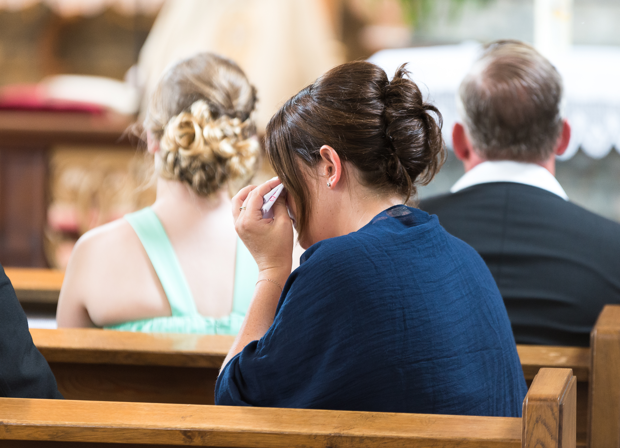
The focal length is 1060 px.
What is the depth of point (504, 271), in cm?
199.3
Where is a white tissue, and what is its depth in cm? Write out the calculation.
Pixel: (271, 201)
Edge pixels: (272, 179), (292, 224)
Size in pixels = √((292 - 272)² + (224 - 179)²) = 49 px
Actual size ≈ 7.5 cm
Depth = focal length · actual size / size in pixels = 1060 · 7.5 / 49 = 162.2 cm
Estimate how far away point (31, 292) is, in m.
2.088
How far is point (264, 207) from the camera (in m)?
1.598
